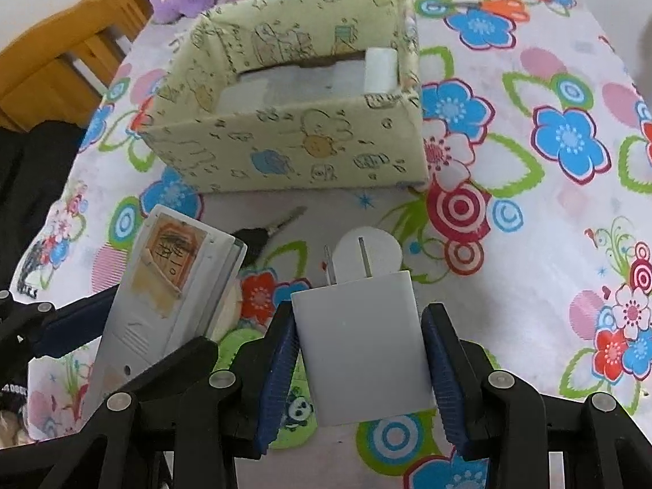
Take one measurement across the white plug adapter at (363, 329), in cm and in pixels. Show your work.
Real size ≈ 3.7 cm
Opposite edges: (300, 342), (419, 319)
Size in pixels = sqrt((419 - 300)^2 + (342 - 319)^2) = 121 px
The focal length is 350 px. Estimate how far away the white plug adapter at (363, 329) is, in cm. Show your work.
Distance = focal length * real size / size in pixels = 350 * 3.7 / 121 = 10.7 cm
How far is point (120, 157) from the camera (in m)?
0.342
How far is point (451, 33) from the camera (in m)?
0.342
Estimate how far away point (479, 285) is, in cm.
23.6
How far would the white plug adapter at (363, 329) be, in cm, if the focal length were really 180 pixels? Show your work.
Distance = focal length * real size / size in pixels = 180 * 3.7 / 121 = 5.5 cm
